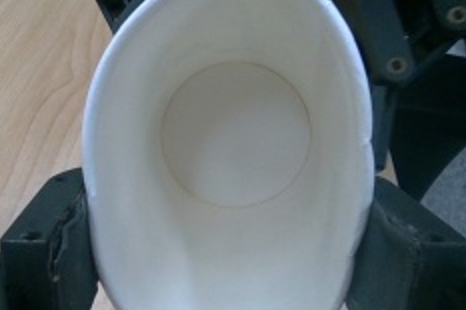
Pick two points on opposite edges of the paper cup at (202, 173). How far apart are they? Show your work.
True size ≈ 5.9 cm
Edge pixels: (84, 178), (370, 167)
Apparent size = sqrt((370 - 84)^2 + (178 - 167)^2) = 286 px
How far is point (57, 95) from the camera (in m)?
0.299
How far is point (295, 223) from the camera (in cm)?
12.2
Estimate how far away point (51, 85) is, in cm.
30.5
